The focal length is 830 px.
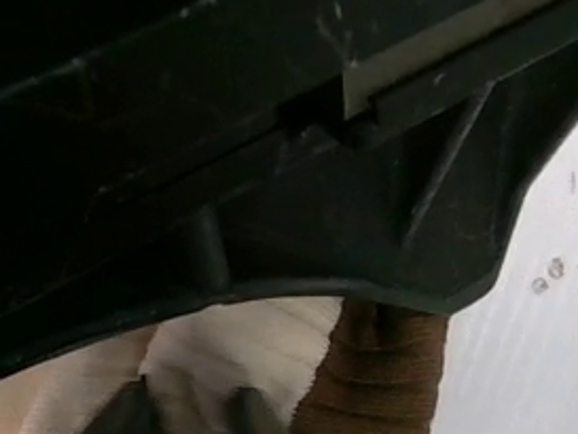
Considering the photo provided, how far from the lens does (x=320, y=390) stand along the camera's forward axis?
0.496ft

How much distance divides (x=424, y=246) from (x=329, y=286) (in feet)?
0.067

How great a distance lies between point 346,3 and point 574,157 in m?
0.134

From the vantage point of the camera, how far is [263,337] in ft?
0.471

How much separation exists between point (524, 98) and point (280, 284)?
0.045 metres

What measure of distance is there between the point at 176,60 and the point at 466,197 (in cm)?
8.5

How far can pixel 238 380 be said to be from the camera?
0.143 m

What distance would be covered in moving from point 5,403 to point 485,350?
105mm

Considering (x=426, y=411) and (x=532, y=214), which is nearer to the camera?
(x=426, y=411)

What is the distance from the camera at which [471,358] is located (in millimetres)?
187

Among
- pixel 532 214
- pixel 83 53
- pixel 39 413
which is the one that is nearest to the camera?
pixel 83 53

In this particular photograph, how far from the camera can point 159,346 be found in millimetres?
148

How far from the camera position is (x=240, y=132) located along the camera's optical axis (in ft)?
0.245

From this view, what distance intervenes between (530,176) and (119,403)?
7.5 cm

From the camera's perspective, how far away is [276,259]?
0.368 feet

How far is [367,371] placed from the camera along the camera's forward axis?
0.152m

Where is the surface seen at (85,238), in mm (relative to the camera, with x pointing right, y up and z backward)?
(-18, -2, -71)

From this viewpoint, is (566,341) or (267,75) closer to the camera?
(267,75)

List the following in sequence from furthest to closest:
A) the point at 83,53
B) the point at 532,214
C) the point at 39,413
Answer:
the point at 532,214, the point at 39,413, the point at 83,53

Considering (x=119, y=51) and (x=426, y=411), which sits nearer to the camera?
(x=119, y=51)

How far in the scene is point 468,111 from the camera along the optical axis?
117mm

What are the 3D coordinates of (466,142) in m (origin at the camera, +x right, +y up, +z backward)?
(0.026, 0.011, -0.127)

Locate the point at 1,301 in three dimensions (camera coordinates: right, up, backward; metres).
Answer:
(-0.025, -0.007, -0.069)
